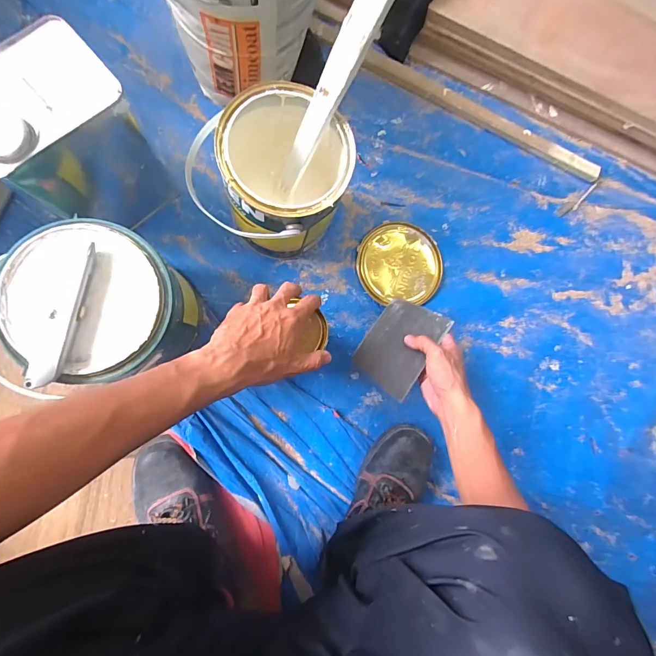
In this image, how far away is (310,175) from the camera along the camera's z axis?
0.547 meters

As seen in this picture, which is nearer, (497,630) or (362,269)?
(497,630)

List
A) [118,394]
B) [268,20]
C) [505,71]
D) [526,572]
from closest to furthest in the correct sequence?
[526,572] < [118,394] < [268,20] < [505,71]

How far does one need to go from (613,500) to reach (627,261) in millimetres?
457

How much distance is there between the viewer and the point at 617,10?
2.160 ft

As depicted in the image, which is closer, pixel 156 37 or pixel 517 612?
pixel 517 612

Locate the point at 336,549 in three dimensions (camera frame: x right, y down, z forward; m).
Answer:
(0.011, 0.266, 0.449)

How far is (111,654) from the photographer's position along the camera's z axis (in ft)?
0.681

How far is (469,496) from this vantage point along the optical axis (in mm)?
444

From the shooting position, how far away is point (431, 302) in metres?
0.650

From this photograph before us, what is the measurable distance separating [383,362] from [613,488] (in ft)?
1.729

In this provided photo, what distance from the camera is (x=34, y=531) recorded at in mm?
530

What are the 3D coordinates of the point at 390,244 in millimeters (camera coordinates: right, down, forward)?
(110, -147, 635)

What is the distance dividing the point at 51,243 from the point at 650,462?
103.5 centimetres

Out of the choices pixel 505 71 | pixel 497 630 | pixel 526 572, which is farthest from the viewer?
pixel 505 71

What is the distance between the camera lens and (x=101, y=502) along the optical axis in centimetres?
55.5

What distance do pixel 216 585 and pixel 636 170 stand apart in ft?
3.342

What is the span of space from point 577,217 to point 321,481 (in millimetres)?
684

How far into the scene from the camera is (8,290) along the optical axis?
1.197 feet

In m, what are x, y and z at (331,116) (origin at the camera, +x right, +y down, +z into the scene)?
(0.004, -0.246, 0.418)

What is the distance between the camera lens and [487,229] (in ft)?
2.209

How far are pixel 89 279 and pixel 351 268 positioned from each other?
0.389 m

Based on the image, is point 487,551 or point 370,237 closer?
point 487,551
